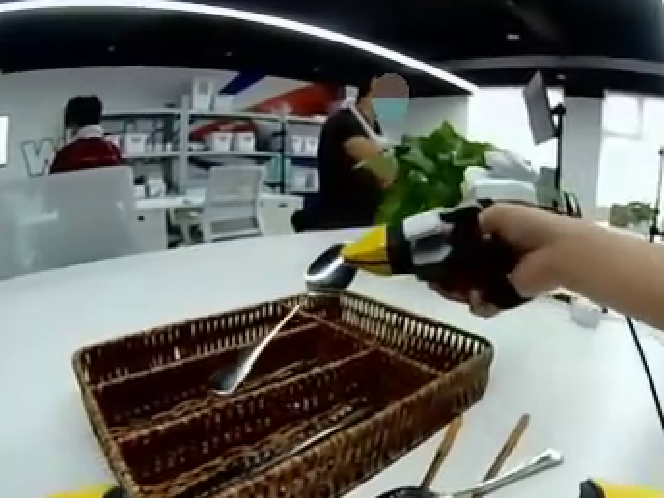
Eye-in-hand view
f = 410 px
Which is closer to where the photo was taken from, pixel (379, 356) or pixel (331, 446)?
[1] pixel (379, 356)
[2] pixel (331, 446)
2
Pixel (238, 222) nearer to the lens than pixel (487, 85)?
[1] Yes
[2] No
1
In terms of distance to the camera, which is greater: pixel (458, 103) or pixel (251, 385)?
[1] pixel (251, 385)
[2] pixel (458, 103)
2
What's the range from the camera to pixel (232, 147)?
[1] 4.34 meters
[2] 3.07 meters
1
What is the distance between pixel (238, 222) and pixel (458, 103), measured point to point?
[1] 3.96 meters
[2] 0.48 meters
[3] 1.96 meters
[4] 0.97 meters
1
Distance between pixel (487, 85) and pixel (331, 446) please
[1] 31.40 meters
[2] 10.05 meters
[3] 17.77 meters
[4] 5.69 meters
4
